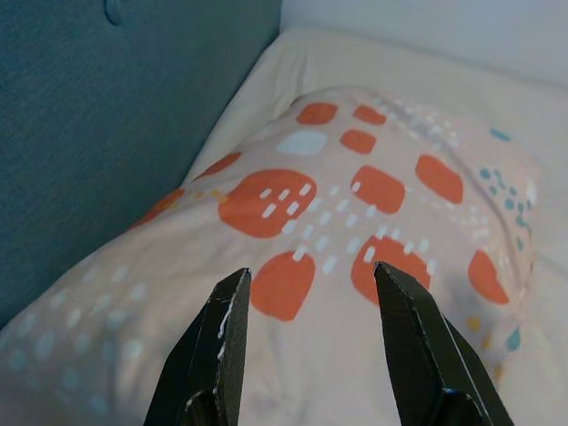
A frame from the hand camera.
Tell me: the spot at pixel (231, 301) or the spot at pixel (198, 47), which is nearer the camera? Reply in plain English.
The closer one is the spot at pixel (231, 301).
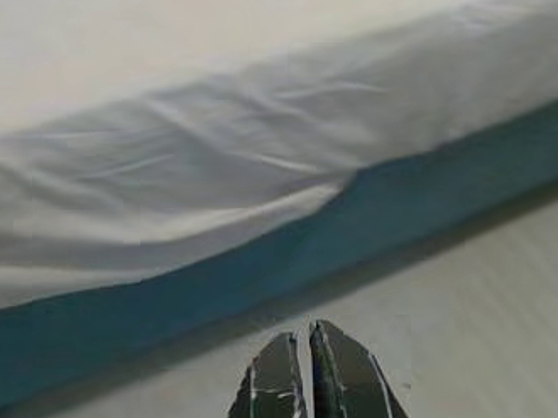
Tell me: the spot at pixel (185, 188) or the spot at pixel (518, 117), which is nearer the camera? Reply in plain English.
The closer one is the spot at pixel (185, 188).
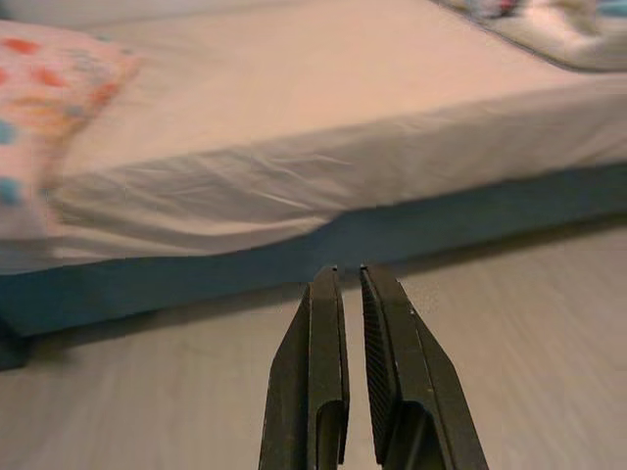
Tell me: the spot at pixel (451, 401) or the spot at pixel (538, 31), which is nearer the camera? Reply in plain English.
The closer one is the spot at pixel (451, 401).
